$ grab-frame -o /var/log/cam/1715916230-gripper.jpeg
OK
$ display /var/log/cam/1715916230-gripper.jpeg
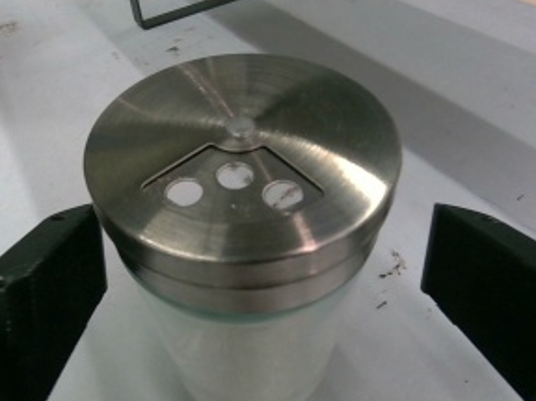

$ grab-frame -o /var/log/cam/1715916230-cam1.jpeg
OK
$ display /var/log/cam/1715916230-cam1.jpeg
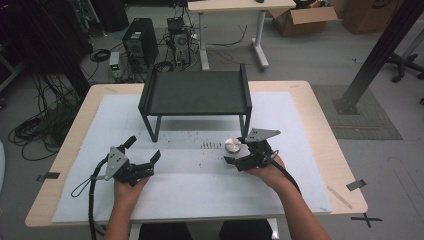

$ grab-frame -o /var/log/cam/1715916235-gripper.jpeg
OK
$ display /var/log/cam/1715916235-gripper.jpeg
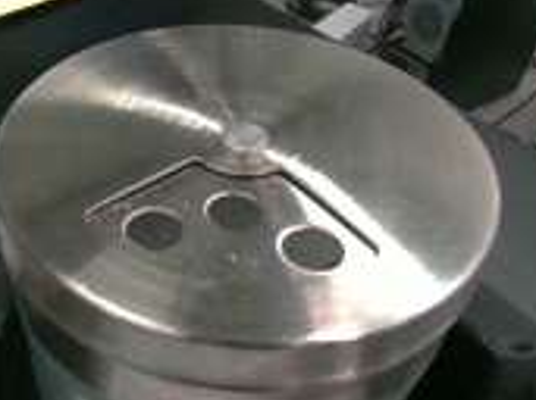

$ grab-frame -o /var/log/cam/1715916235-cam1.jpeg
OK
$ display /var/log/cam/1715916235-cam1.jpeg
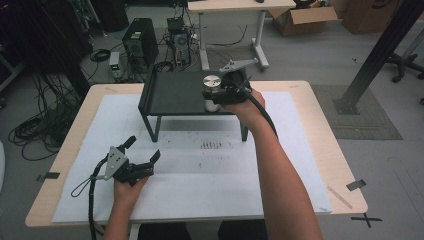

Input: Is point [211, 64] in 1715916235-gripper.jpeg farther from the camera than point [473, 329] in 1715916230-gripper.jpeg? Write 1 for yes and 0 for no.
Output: 0
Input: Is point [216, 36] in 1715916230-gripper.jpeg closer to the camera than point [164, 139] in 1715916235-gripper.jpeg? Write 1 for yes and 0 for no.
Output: 0
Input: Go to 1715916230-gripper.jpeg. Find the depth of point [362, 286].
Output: 16.0 cm.
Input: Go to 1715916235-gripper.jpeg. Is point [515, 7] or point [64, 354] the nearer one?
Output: Point [64, 354].
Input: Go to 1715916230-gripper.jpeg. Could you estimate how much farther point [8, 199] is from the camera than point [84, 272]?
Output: 10.7 cm.
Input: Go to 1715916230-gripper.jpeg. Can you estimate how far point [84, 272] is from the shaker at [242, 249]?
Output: 4.7 cm.
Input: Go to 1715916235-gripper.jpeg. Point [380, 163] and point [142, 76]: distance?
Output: 2.3 cm.
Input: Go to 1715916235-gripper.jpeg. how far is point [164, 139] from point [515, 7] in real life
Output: 171.6 cm.
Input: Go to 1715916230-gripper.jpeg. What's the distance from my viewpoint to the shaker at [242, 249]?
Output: 5.0 cm.
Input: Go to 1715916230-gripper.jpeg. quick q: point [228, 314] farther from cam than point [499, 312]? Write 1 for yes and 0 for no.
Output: 0
